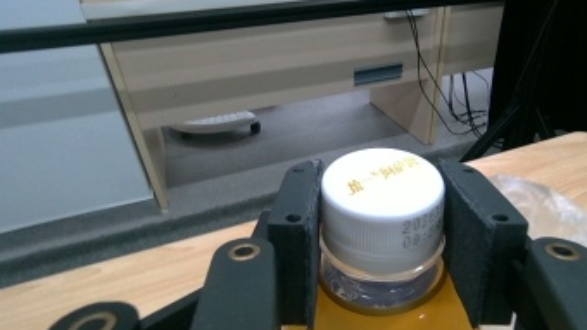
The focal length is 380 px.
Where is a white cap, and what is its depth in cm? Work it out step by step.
Pixel: (382, 209)
Edge pixels: (321, 211), (442, 211)
Apparent size = 442 - 321 = 121 px
True size ≈ 2.5 cm
Depth = focal length * true size / apparent size = 380 * 2.5 / 121 = 7.9 cm
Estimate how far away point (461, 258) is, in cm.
8.2
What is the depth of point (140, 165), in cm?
128.5
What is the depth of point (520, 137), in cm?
146.1
